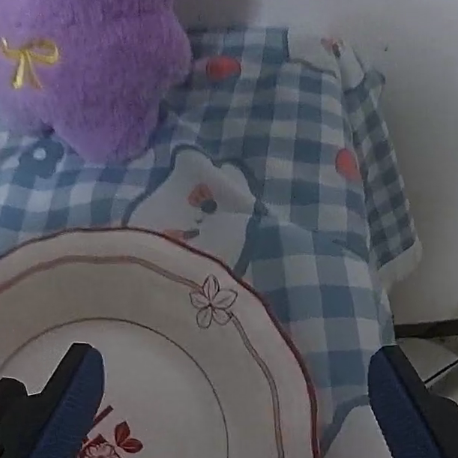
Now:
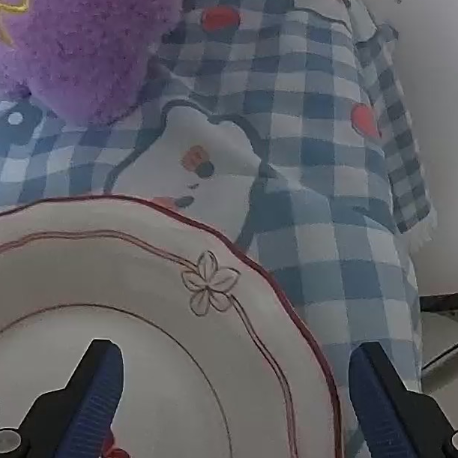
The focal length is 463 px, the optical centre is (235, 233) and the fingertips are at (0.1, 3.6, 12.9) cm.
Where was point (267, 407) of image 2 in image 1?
[257, 402]
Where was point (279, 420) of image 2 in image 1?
[267, 413]
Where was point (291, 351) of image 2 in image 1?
[279, 357]
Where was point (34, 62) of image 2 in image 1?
[61, 106]
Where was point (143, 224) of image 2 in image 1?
[157, 252]
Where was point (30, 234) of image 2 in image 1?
[59, 258]
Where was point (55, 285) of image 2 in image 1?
[81, 302]
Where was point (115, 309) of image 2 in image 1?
[131, 323]
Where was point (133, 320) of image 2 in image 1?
[146, 331]
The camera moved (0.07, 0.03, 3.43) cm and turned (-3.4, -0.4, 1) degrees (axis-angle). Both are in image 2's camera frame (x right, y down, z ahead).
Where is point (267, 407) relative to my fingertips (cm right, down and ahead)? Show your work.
Same point in image 1: (257, 402)
Lens distortion: small
Without the rotation = (257, 402) rotated by (3.4, 0.4, -1) degrees = (262, 371)
Shift in y = 371 - 407 = -36 px
Pixels from centre = 371 - 233 = 138 px
Depth = (focal length * move down - pixels from centre * move ahead) / shift = (463 * 0.03 - 138 * 3.43) / (-36) = (13.89 - 473.34) / (-36) = -459.45 / (-36) = 12.8 cm
Right of the camera ~ 0.9 cm
Down from the camera ~ 5.1 cm
From the fingertips = (right, down, depth) - fingertips = (0.9, 5.1, 12.8) - (0.1, 3.6, 12.9) = (0.8, 1.5, -0.1) cm
Would the fingertips close on that exact spot? maybe
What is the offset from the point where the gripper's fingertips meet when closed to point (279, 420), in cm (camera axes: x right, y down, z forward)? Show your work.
Same point in image 1: (267, 413)
Lens distortion: noticeable, but triangulation still works here
Without the rotation = (267, 413) rotated by (3.4, 0.4, -1) degrees = (272, 382)
Shift in y = 382 - 420 = -38 px
Pixels from centre = 382 - 233 = 149 px
Depth = (focal length * move down - pixels from centre * move ahead) / shift = (463 * 0.03 - 149 * 3.43) / (-38) = (13.89 - 511.07) / (-38) = -497.18 / (-38) = 13.1 cm
Right of the camera ~ 1.3 cm
Down from the camera ~ 5.6 cm
From the fingertips = (right, down, depth) - fingertips = (1.3, 5.6, 13.1) - (0.1, 3.6, 12.9) = (1.2, 2.0, 0.2) cm
Would the fingertips close on that exact spot? no
